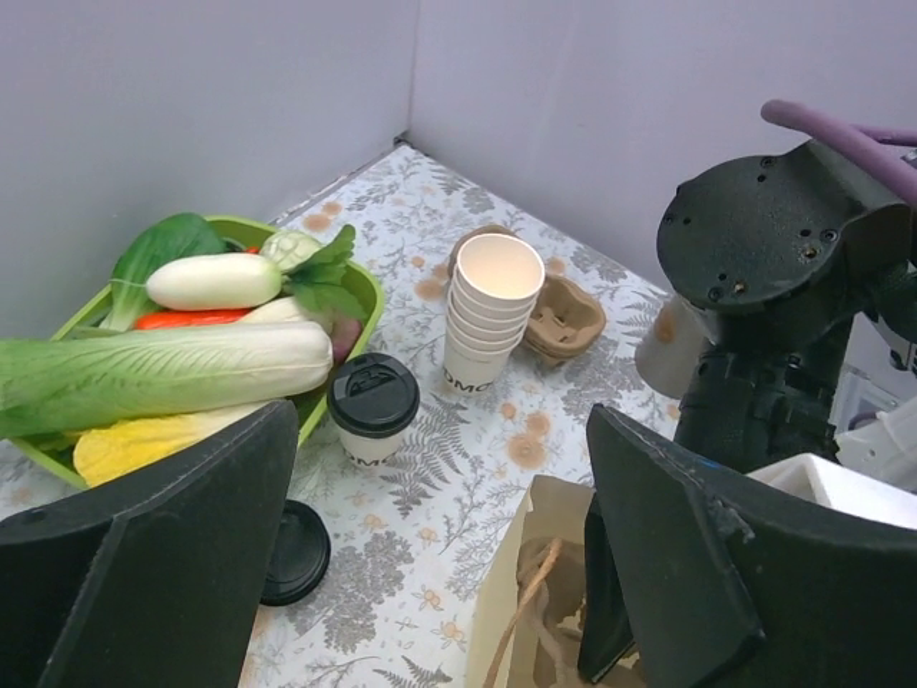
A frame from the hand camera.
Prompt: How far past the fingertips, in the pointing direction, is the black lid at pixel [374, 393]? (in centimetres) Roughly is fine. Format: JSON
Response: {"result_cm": 23}

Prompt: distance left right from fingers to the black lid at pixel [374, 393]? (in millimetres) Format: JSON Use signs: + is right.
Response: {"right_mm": -70}

